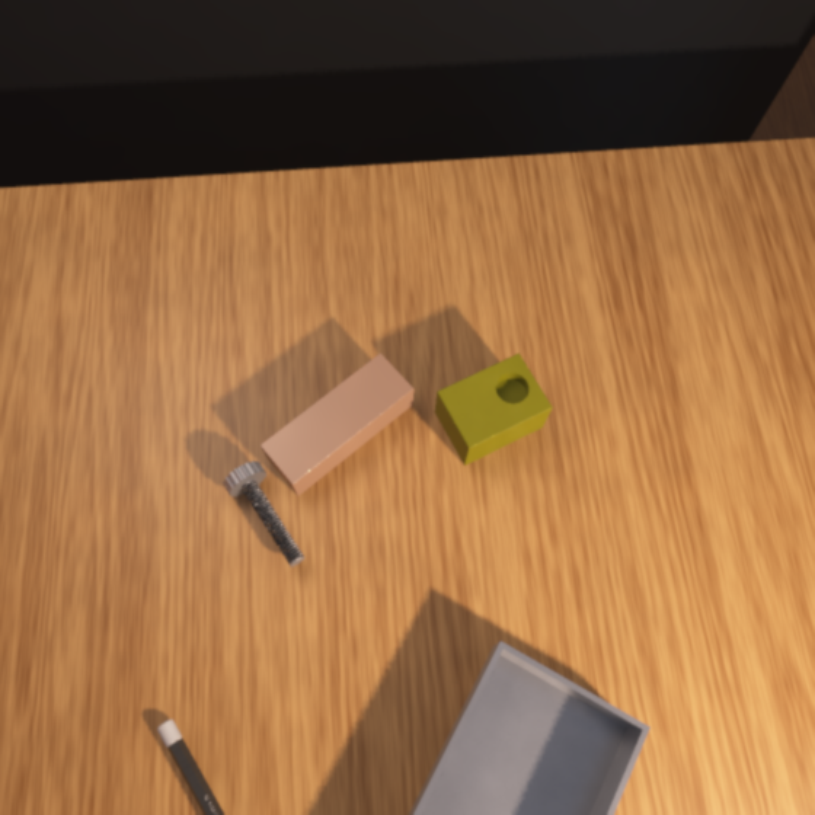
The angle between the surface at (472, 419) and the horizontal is 0 deg.
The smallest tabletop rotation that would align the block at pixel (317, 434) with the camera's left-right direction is 41 deg.
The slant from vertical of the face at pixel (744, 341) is 90 deg.
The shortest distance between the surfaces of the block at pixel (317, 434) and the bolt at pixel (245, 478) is 0.6 cm.
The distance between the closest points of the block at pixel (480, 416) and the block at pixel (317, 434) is 1.7 cm.
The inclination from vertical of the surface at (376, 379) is 90 deg.
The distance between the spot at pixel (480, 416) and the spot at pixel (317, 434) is 11.1 cm.
